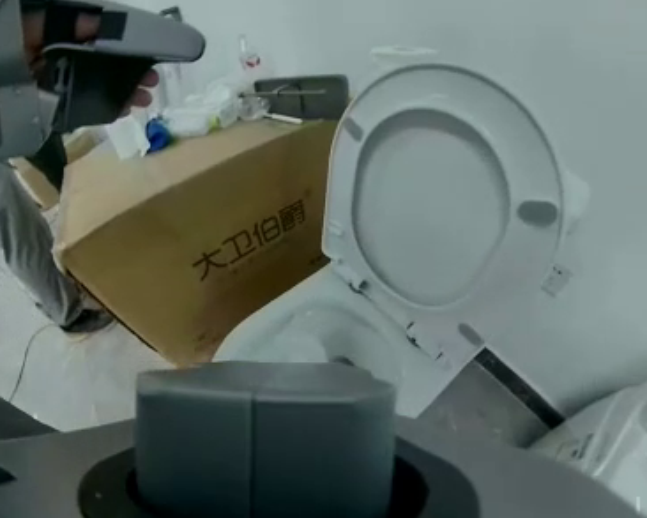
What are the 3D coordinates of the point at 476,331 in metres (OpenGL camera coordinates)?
(0.220, -0.100, -0.356)

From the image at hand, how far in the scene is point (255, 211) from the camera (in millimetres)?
631

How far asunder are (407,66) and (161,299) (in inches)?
25.82

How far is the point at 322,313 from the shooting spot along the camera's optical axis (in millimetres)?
607

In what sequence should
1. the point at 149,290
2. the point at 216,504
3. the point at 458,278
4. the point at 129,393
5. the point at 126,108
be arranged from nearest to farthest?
the point at 216,504 < the point at 126,108 < the point at 458,278 < the point at 149,290 < the point at 129,393

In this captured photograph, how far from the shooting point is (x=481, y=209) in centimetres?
30.5

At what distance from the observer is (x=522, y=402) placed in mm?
738

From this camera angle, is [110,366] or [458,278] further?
[110,366]

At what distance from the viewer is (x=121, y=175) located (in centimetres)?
53.5

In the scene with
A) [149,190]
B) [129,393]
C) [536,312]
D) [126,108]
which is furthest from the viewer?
[129,393]

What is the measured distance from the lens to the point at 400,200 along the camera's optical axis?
399 mm

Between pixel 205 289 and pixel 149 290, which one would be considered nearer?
pixel 149 290

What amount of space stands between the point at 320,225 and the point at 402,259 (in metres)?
0.429

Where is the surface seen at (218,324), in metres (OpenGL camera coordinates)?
(-0.316, -0.198, -0.753)

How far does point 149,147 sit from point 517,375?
4.220 ft

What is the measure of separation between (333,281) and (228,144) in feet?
1.309

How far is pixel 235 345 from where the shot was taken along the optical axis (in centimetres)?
50.3

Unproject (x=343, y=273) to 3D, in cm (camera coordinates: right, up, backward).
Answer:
(4.4, -3.0, -57.1)

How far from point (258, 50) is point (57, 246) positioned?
2.975 ft

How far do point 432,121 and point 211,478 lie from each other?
0.372m

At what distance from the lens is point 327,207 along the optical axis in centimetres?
51.5

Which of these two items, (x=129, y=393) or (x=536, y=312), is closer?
(x=536, y=312)

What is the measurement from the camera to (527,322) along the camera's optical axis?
25.32 inches
